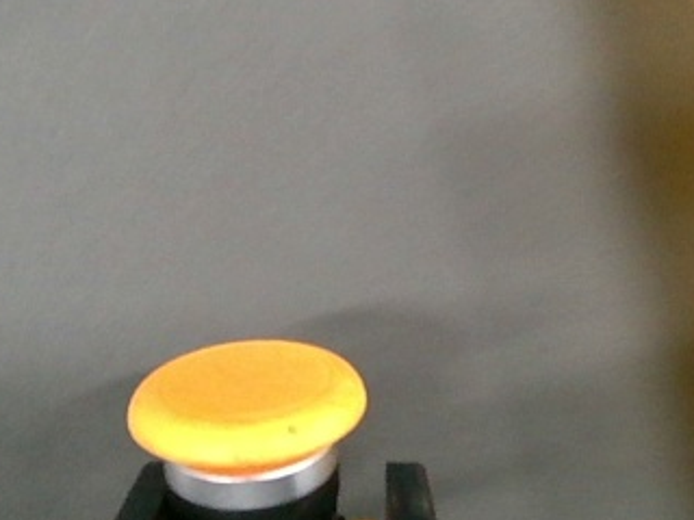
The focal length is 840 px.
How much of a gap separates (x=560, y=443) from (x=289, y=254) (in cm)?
8.1

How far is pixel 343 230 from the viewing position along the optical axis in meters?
0.187

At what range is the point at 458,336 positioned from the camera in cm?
19.6

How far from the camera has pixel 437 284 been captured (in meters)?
0.193

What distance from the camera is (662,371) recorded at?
0.204 m

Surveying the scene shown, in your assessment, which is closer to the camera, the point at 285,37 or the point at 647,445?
the point at 285,37

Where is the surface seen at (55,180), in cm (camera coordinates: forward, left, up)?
(17.6, 6.2, 1.7)

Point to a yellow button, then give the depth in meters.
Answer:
(250, 427), 0.134 meters

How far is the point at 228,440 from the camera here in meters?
0.134

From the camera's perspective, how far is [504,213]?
0.624 ft

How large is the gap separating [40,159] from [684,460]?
0.168 metres

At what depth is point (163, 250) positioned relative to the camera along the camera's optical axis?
18.3 centimetres

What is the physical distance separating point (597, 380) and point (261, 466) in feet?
0.326

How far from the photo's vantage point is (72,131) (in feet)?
0.572

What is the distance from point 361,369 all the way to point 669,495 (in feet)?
0.280

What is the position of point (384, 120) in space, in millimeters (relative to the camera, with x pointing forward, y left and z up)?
(182, -8, 31)

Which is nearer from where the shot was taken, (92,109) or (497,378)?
(92,109)
